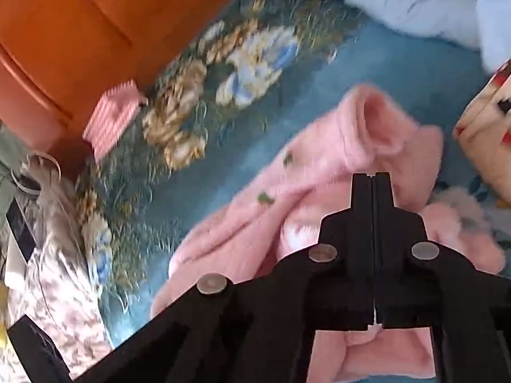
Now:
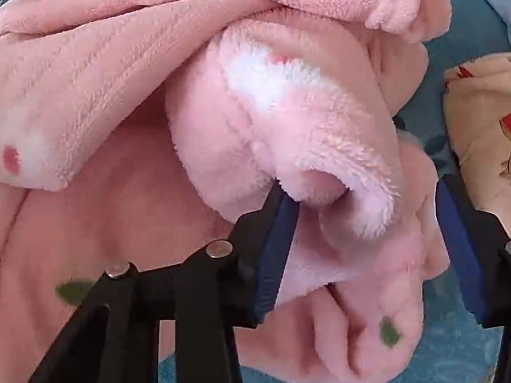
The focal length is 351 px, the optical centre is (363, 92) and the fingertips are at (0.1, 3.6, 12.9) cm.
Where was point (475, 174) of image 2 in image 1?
[504, 189]
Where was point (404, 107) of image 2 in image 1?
[440, 173]
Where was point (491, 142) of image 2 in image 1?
[502, 161]
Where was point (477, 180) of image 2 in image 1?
[507, 192]
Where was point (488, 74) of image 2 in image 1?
[472, 119]
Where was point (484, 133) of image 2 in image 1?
[495, 158]
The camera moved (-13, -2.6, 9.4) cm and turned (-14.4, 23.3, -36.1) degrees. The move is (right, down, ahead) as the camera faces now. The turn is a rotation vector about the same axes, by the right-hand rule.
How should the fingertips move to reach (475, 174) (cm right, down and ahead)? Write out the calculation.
Same point in image 1: (504, 189)
Lens distortion: large, but it mostly cancels out here
Corrected for the turn = (504, 189) rotated by (14.4, -23.3, 36.1) degrees = (310, 116)
Shift in x = 310 - 475 = -165 px
Pixels from centre = 310 - 363 = -53 px
Depth = (focal length * move right - pixels from centre * move ahead) / shift = (351 * (-13) - (-53) * 9.4) / (-165) = (-4563 - (-498.2)) / (-165) = -4064.8 / (-165) = 24.6 cm
Right of the camera ~ 8.3 cm
Down from the camera ~ 6.1 cm
From the fingertips = (right, down, depth) - fingertips = (8.3, 6.1, 24.6) - (0.1, 3.6, 12.9) = (8.2, 2.5, 11.7) cm
Would closing now pinch that exact spot? no
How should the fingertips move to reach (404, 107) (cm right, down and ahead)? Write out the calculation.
Same point in image 1: (440, 173)
Lens distortion: small
Corrected for the turn = (440, 173) rotated by (14.4, -23.3, 36.1) degrees = (269, 73)
Shift in x = 269 - 404 = -135 px
Pixels from centre = 269 - 363 = -94 px
Depth = (focal length * move right - pixels from centre * move ahead) / shift = (351 * (-13) - (-94) * 9.4) / (-135) = (-4563 - (-883.6)) / (-135) = -3679.4 / (-135) = 27.3 cm
Right of the camera = (x - centre x) * depth / focal length = (404 - 363) * 27.3 / 351 = 3.2 cm
Down from the camera = (y - centre y) * depth / focal length = (107 - 92) * 27.3 / 351 = 1.2 cm
From the fingertips = (right, down, depth) - fingertips = (3.2, 1.2, 27.3) - (0.1, 3.6, 12.9) = (3.1, -2.4, 14.4) cm
Would closing now pinch that exact spot? no
